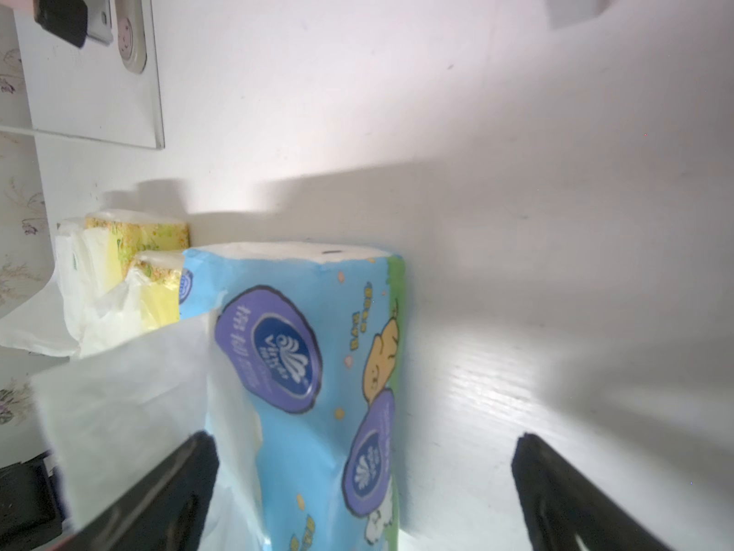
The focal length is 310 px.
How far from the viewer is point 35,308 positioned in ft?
1.009

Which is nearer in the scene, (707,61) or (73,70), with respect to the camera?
(707,61)

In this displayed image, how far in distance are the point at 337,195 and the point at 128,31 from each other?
0.827 ft

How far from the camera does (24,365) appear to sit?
57.0 cm

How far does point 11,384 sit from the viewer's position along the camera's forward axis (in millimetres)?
558

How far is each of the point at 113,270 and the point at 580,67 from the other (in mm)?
284

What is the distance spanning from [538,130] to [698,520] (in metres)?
0.119

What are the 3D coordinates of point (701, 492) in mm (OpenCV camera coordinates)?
(97, 59, 92)

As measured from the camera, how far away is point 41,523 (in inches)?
13.67

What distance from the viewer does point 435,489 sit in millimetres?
144

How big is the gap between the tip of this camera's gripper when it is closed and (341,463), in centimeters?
0.8

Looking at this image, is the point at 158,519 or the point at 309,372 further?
the point at 309,372

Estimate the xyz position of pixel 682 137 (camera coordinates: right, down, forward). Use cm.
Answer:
(8.3, -3.4, 8.3)

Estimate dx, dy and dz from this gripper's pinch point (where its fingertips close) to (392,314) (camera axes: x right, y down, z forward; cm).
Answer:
(1.2, -3.6, 2.9)

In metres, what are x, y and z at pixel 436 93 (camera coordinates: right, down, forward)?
(0.026, -0.064, 0.117)

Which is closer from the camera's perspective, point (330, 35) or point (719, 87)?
point (719, 87)

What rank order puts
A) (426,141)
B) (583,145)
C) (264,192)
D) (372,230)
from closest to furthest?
(583,145) → (426,141) → (372,230) → (264,192)

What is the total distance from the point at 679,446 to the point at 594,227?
0.065 meters

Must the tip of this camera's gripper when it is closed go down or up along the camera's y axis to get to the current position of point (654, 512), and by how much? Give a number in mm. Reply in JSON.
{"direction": "down", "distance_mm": 19}

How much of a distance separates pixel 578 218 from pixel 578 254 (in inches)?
0.42

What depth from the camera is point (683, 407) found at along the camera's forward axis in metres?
0.092

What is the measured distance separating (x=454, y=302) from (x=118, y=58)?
36.3 centimetres

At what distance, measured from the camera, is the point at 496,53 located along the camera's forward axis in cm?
10.4

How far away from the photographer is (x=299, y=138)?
15.8cm

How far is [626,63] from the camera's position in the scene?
87 mm

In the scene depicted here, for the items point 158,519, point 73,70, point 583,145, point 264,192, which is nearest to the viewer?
point 158,519

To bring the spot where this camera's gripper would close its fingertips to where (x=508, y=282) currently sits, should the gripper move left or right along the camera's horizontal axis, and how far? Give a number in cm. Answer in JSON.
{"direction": "right", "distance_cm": 5.3}
